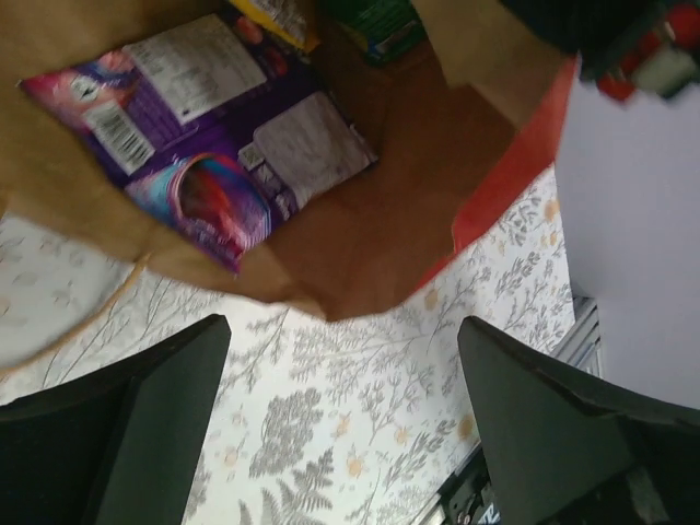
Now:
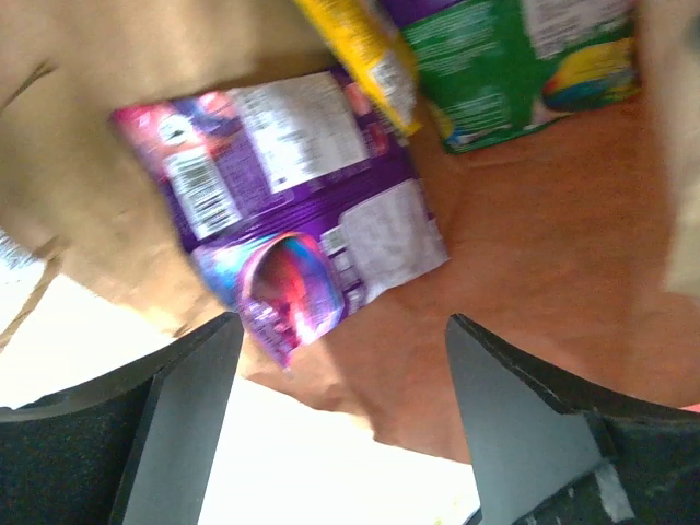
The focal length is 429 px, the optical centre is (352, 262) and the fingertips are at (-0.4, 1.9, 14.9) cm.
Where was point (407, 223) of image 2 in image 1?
[322, 131]
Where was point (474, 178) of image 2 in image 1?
[400, 82]
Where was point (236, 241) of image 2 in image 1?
[157, 169]
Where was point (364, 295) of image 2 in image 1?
[293, 200]
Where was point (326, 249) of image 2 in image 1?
[246, 165]
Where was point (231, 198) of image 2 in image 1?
[143, 135]
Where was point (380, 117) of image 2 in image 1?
[276, 42]
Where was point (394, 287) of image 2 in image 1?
[325, 190]
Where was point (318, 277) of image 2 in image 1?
[242, 189]
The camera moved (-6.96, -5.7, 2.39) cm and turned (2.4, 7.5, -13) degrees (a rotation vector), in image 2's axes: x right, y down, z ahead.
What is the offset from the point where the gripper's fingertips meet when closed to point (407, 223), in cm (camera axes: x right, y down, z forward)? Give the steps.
In image 1: (322, 131)
Lens distortion: small
Without the rotation = (322, 131) rotated by (-2.4, -7.5, 13) degrees = (294, 139)
Disparity in x = 294 − 407 = -113 px
Pixels from centre = 294 − 352 = -58 px
Depth = (focal length × move right − pixels from centre × move ahead) / disparity = (429 × (-6.96) − (-58) × 2.39) / (-113) = (-2985.84 − (-138.62)) / (-113) = -2847.22 / (-113) = 25.2 cm
Right of the camera = (x − centre x) × depth / focal length = (407 − 352) × 25.2 / 429 = 3.2 cm
Down from the camera = (y − centre y) × depth / focal length = (223 − 262) × 25.2 / 429 = -2.3 cm
Offset = (right, down, depth) − fingertips = (3.2, -2.3, 25.2) − (-0.4, 1.9, 14.9) = (3.6, -4.2, 10.3) cm
Would closing now pinch that exact spot? no
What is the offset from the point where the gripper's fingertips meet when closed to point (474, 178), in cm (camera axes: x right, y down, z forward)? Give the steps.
In image 1: (400, 82)
Lens distortion: small
Without the rotation = (400, 82) rotated by (-2.4, -7.5, 13) degrees = (380, 113)
Disparity in x = 380 − 474 = -94 px
Pixels from centre = 380 − 352 = 28 px
Depth = (focal length × move right − pixels from centre × move ahead) / disparity = (429 × (-6.96) − 28 × 2.39) / (-94) = (-2985.84 − 66.92) / (-94) = -3052.76 / (-94) = 32.5 cm
Right of the camera = (x − centre x) × depth / focal length = (474 − 352) × 32.5 / 429 = 9.2 cm
Down from the camera = (y − centre y) × depth / focal length = (178 − 262) × 32.5 / 429 = -6.4 cm
Offset = (right, down, depth) − fingertips = (9.2, -6.4, 32.5) − (-0.4, 1.9, 14.9) = (9.6, -8.3, 17.6) cm
Would closing now pinch that exact spot? no
